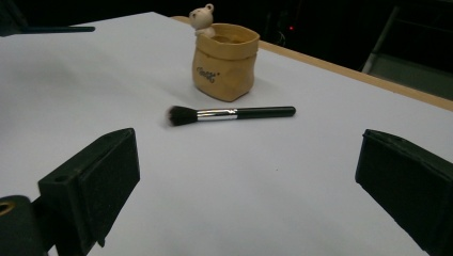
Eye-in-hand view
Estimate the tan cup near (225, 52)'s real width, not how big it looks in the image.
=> 7.6 centimetres.
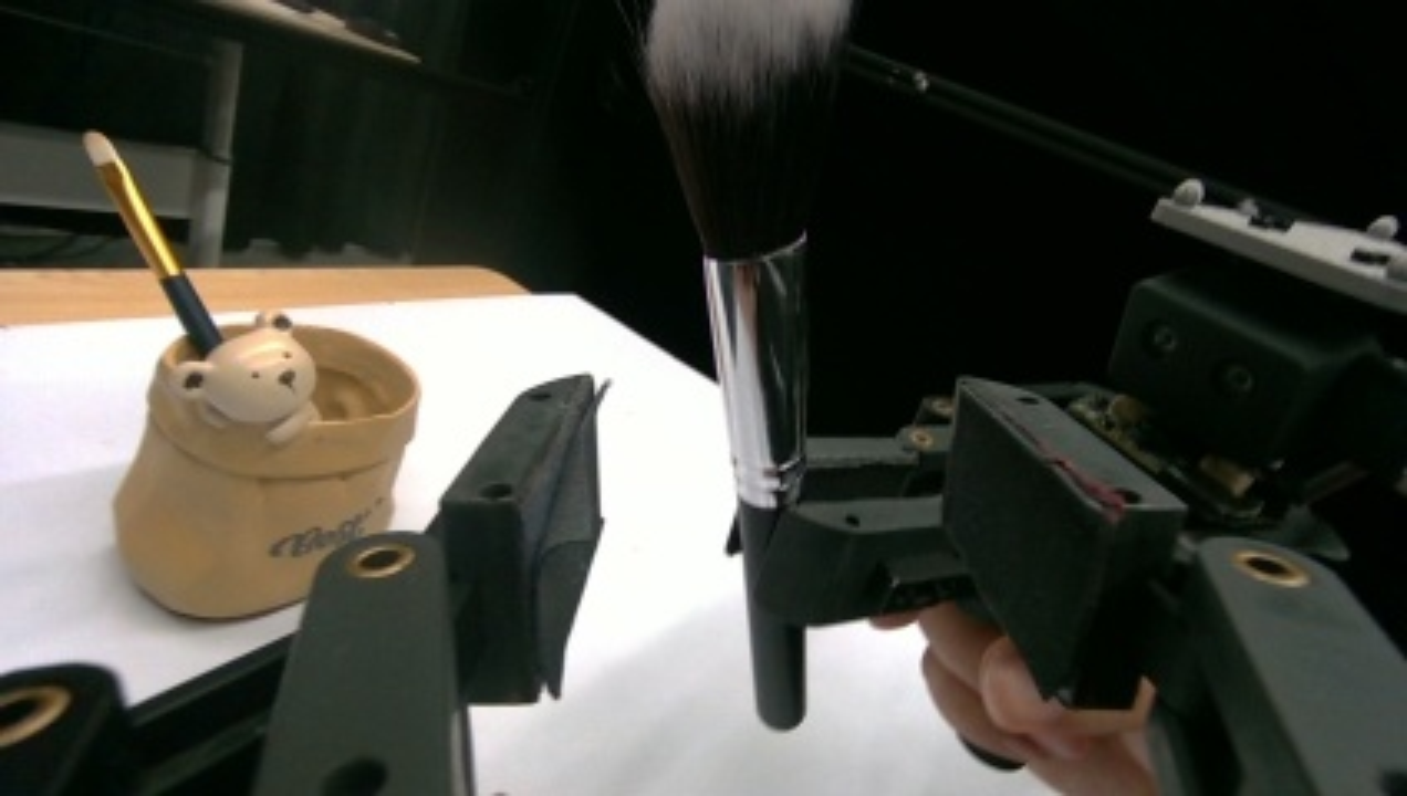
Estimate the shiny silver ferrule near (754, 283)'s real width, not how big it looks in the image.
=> 1.4 centimetres.
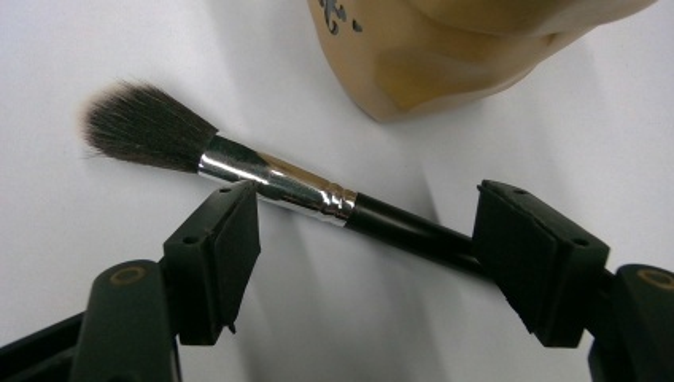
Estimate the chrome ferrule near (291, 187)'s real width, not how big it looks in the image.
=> 1.2 centimetres.
